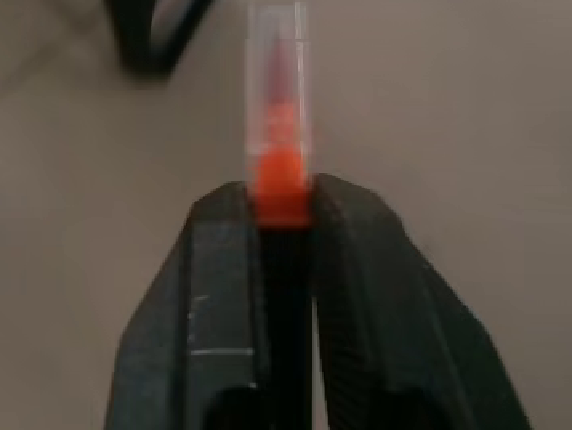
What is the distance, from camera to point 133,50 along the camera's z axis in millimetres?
230

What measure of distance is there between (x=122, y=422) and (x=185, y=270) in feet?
0.063

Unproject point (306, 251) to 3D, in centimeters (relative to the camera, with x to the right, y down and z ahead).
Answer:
(0.3, 0.5, 8.9)

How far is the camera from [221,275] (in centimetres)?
7.0

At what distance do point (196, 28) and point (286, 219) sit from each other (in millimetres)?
195

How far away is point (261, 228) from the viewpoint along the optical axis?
8.9 cm

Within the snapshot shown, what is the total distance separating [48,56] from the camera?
226 millimetres

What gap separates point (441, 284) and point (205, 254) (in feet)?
0.087

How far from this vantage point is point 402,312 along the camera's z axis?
0.222 ft

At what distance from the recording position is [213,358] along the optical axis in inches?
2.44

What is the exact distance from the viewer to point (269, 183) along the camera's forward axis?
0.304 ft

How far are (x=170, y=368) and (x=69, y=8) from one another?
0.214 meters

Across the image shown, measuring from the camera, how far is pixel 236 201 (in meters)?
0.086

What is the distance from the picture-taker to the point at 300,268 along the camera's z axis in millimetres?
89

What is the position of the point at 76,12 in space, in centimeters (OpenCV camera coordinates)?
(-8.2, -8.0, 23.9)

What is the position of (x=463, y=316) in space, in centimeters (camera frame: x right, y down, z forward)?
(1.9, 1.1, 7.0)
